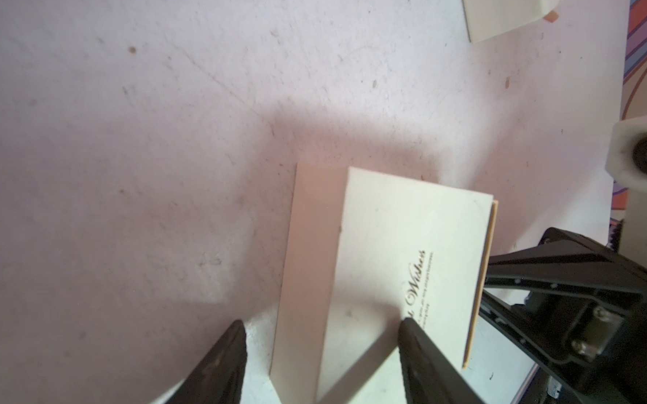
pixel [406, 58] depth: 122mm.
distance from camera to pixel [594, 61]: 268mm.
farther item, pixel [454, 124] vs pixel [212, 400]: Pixel [454, 124].
